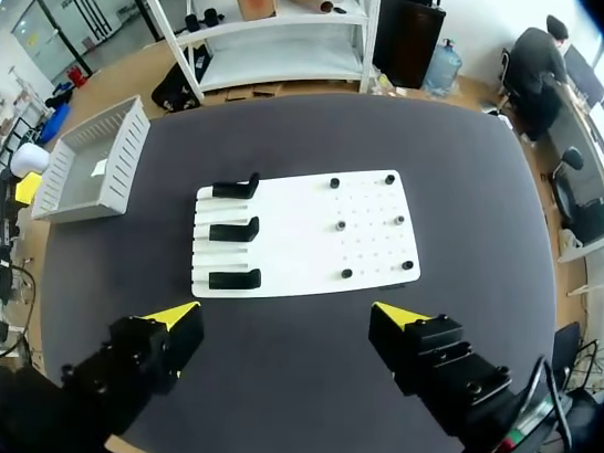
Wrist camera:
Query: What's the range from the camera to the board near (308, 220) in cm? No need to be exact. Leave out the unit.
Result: 30
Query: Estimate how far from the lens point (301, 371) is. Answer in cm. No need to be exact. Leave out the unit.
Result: 25
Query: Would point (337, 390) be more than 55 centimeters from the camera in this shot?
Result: no
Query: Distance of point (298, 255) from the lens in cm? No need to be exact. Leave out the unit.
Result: 29
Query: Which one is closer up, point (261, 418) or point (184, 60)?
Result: point (261, 418)
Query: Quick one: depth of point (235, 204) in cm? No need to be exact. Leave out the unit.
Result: 31
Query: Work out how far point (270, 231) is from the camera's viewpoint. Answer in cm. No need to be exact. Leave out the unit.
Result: 30
